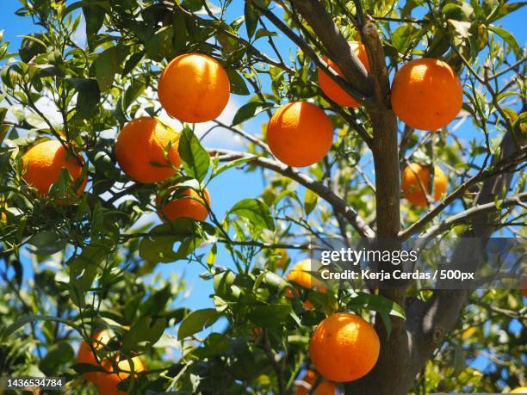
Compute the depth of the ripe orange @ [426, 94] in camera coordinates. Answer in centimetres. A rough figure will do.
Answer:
100 centimetres
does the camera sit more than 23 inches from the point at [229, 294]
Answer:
yes
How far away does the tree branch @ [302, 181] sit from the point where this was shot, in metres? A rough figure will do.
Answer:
1.27 metres
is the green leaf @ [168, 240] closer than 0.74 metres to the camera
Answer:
no
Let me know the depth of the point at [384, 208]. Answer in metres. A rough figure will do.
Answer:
1.13 metres
